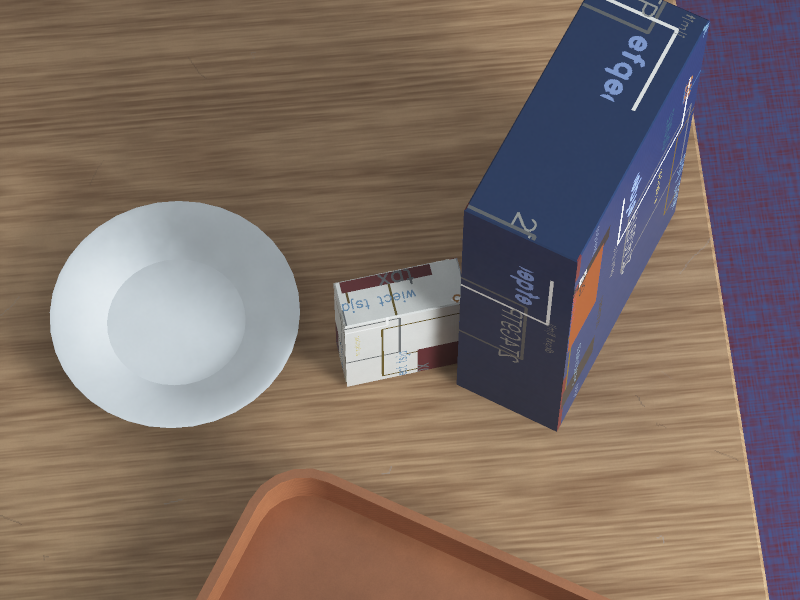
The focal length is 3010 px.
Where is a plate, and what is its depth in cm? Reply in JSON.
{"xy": [174, 314], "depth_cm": 171.6}
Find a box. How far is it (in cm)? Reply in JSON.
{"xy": [576, 203], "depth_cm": 150.4}
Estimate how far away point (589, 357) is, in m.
1.679
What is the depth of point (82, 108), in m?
1.777
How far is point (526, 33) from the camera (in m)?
1.798
